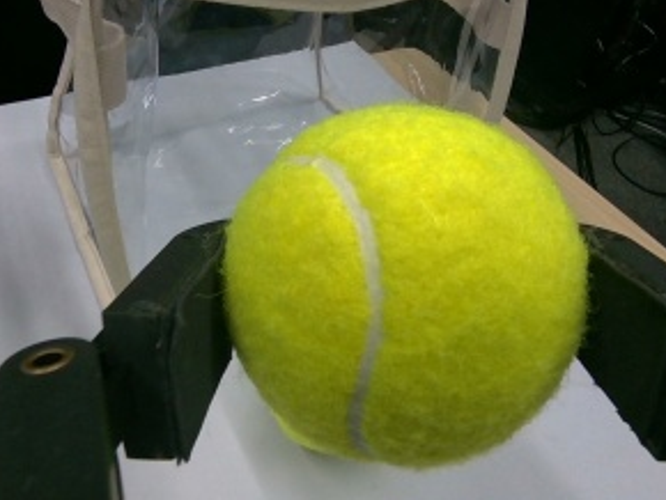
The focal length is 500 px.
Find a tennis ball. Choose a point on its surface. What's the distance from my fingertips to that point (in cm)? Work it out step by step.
Where the fingertips would meet: pixel (394, 262), depth ≈ 11.2 cm
Tennis ball: pixel (405, 258), depth ≈ 5.6 cm
Ahead = object depth - fingertip depth = 5.6 - 11.2 = -5.6 cm
Right of the fingertips ≈ -0.3 cm
Down from the fingertips ≈ -0.5 cm
Straight-line distance = √(ahead² + right² + down²) = √((-5.6)² + (-0.3)² + (-0.5)²) = 5.6 cm
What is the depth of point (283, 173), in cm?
6.6
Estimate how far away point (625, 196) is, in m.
1.480
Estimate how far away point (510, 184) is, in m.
0.062
